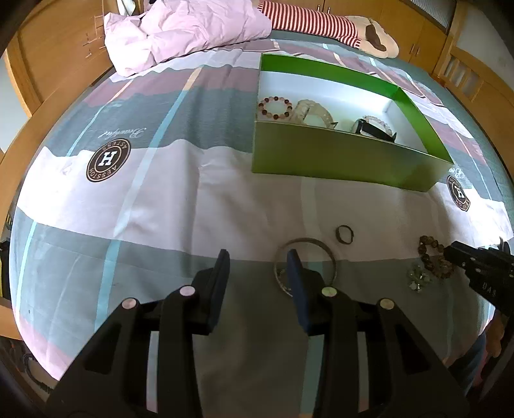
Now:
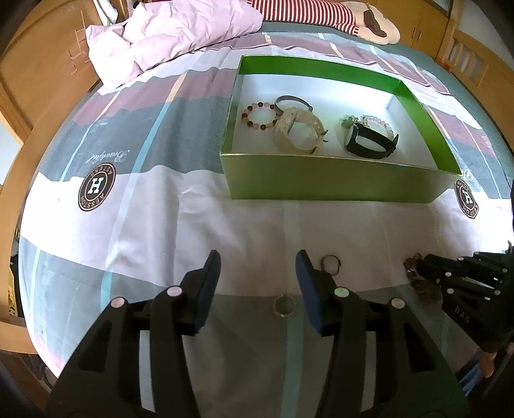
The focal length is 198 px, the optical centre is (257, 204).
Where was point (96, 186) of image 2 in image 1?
[108, 158]
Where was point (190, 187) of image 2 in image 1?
[211, 161]
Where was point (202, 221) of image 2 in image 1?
[224, 190]
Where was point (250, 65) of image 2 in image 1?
[268, 63]
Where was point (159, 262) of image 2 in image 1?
[176, 228]
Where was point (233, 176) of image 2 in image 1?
[261, 145]
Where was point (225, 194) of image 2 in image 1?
[246, 168]
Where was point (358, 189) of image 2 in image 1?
[366, 169]
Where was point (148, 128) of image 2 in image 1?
[166, 110]
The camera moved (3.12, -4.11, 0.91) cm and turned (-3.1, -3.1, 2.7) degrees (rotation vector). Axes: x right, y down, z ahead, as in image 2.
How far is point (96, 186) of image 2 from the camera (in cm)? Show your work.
Same point in image 1: (108, 158)
Lens distortion: too large to triangulate
Estimated depth ≈ 21.7 cm
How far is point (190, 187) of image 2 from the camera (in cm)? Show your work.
Same point in image 1: (211, 161)
Lens distortion: small
Corrected for the turn = (211, 161) rotated by (3.1, 3.1, -2.7) degrees = (219, 152)
Shift in y = 152 − 187 = -35 px
Pixels from centre = 152 − 204 = -52 px
Depth = (focal length × move down − pixels from centre × move ahead) ÷ shift = (198 × (-4.11) − (-52) × 0.91) ÷ (-35) = (-813.78 − (-47.32)) ÷ (-35) = -766.46 ÷ (-35) = 21.9 cm
